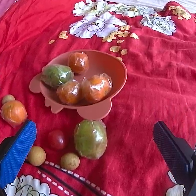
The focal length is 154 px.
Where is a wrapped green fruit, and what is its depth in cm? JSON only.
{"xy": [90, 139], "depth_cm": 16.7}
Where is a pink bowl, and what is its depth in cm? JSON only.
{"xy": [116, 68], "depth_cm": 25.8}
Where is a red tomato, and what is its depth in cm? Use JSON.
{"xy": [57, 139], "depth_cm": 18.5}
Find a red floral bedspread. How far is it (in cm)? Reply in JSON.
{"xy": [184, 78], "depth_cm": 23.7}
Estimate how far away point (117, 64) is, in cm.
26.1
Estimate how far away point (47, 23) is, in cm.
45.5
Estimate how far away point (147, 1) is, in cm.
62.0
